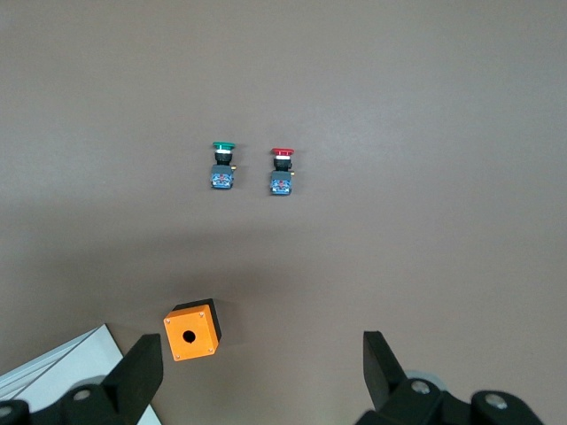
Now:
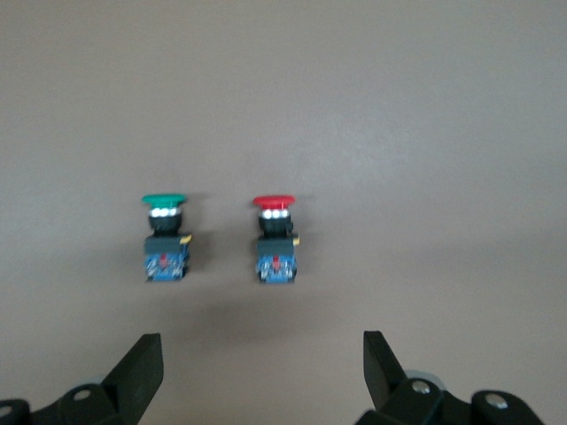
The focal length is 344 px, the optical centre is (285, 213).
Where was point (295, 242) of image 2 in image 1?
[292, 173]
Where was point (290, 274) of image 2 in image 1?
[287, 190]
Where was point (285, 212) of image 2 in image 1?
[288, 157]
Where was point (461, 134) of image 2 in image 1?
[389, 123]
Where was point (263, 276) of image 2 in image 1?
[273, 190]
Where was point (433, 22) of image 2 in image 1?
[379, 59]
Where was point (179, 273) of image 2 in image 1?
[229, 185]
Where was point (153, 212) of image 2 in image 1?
[218, 151]
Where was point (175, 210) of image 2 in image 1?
[229, 151]
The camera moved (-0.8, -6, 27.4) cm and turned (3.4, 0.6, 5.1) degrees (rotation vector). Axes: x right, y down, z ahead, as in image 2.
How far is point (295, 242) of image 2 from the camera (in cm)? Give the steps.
Match in image 1: (292, 173)
Lens distortion: small
With the camera's turn undone = (292, 173) rotated by (-3.4, -0.6, -5.1) degrees = (286, 193)
Parallax in y = 193 - 242 = -49 px
Pixels from centre = 193 - 213 = -20 px
Depth = (focal length * move down - pixels from centre * move ahead) / parallax = (344 * (-6) - (-20) * 27.4) / (-49) = (-2064 - (-548)) / (-49) = -1516 / (-49) = 30.9 cm
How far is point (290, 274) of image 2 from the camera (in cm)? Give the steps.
Match in image 1: (287, 190)
Lens distortion: small
With the camera's turn undone = (287, 190) rotated by (-3.4, -0.6, -5.1) degrees = (282, 210)
Parallax in y = 210 - 274 = -64 px
Pixels from centre = 210 - 213 = -3 px
Depth = (focal length * move down - pixels from centre * move ahead) / parallax = (344 * (-6) - (-3) * 27.4) / (-64) = (-2064 - (-82.2)) / (-64) = -1981.8 / (-64) = 31.0 cm
